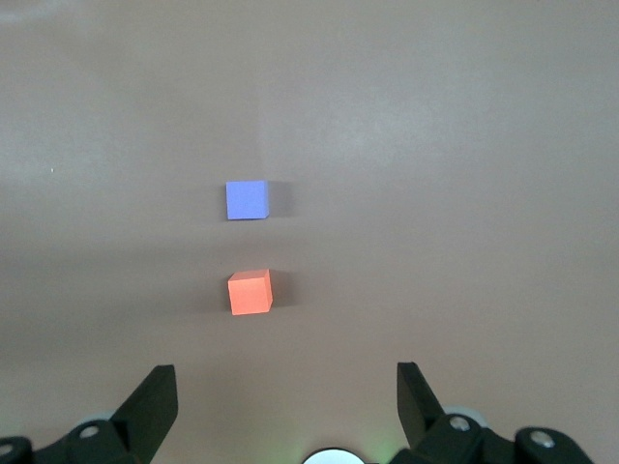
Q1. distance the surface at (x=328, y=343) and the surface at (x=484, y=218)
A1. 36.2 centimeters.

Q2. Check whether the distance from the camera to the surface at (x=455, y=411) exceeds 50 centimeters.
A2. Yes.

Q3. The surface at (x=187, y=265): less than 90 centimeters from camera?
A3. Yes.

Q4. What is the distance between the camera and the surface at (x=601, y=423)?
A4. 72.4 centimeters.

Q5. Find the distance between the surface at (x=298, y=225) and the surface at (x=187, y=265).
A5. 21.5 centimeters.

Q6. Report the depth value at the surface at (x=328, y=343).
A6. 70.3 centimeters.

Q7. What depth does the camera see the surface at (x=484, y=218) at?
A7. 66.1 centimeters.

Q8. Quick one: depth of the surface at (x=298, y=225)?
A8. 66.7 centimeters.

